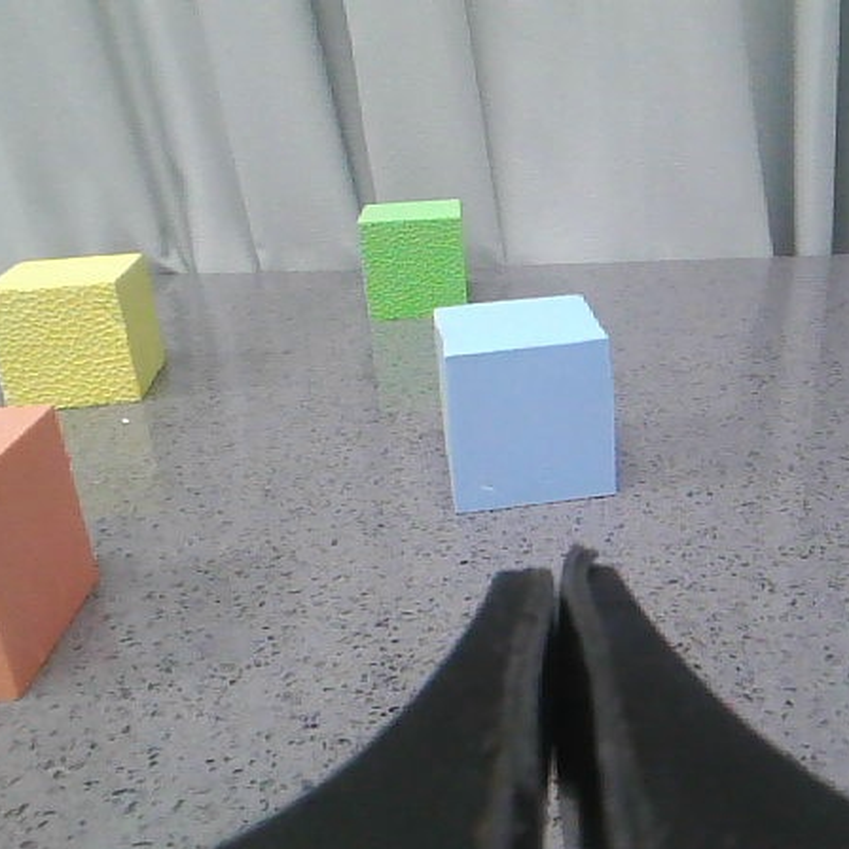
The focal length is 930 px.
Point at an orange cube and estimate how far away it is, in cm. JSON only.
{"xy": [19, 558], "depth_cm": 25.6}
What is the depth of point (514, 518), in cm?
33.0
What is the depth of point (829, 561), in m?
0.294
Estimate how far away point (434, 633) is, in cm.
26.9
